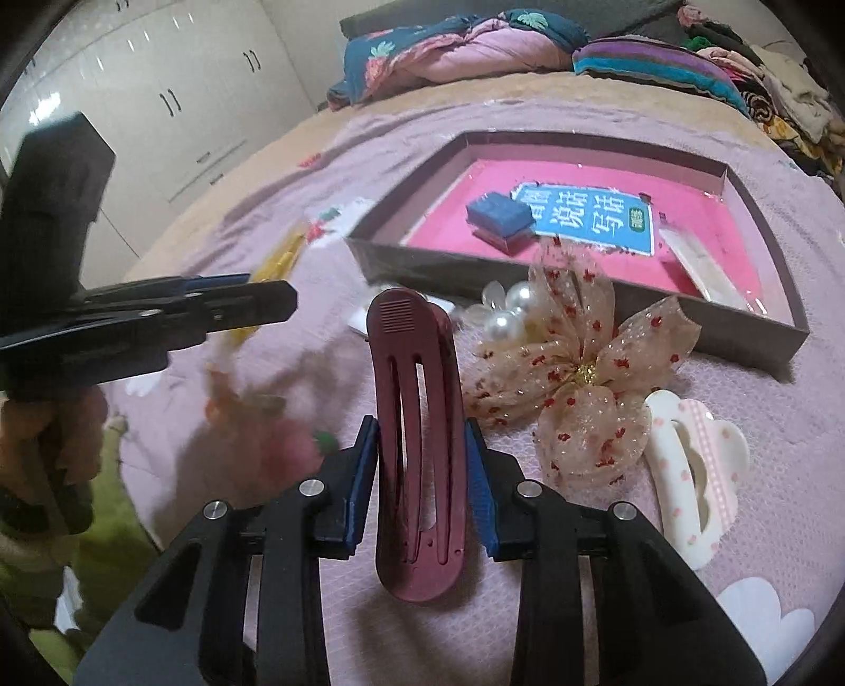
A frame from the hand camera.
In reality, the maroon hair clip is 2.8 centimeters wide.
